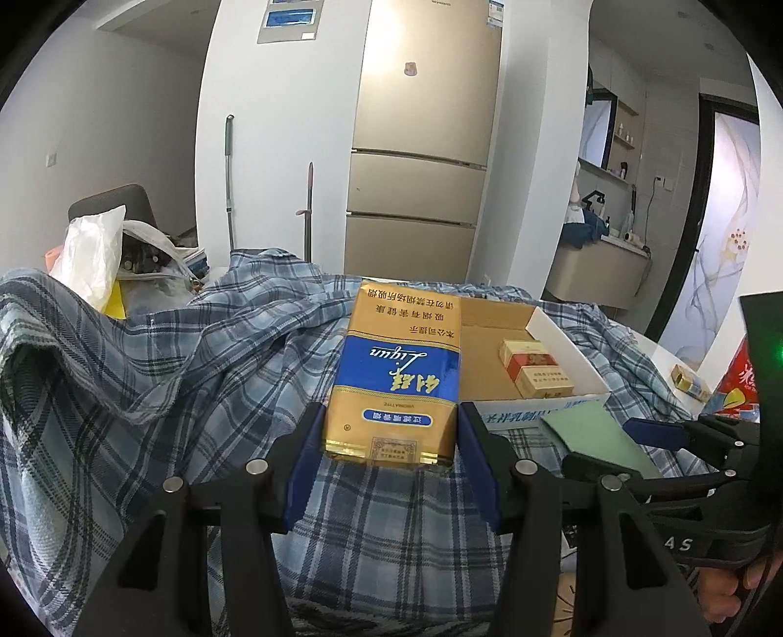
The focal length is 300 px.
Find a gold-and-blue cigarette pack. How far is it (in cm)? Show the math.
Position in the image: (392, 403)
Opposite edges: (338, 368), (458, 384)
Apparent size = √((458 − 338)² + (384 − 368)²) = 121 px
Physical size ≈ 4.9 cm
Depth = focal length × physical size / apparent size = 300 × 4.9 / 121 = 12.1 cm
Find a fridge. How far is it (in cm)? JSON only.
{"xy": [409, 186], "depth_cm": 103.6}
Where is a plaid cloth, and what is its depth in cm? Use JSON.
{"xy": [199, 361], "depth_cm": 23.2}
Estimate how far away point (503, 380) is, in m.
0.303
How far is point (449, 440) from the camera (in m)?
0.107
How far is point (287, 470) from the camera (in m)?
0.073
